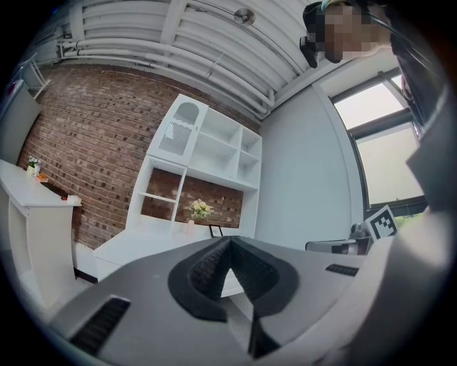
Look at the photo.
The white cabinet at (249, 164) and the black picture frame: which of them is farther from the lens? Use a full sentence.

Out of the white cabinet at (249, 164) and the black picture frame, the one further from the camera is the white cabinet.

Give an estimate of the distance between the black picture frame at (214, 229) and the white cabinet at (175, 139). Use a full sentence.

Taking depth into account, the black picture frame at (214, 229) and the white cabinet at (175, 139) are 811 mm apart.

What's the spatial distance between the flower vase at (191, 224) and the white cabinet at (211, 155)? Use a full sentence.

The flower vase at (191, 224) and the white cabinet at (211, 155) sit about 685 mm from each other.

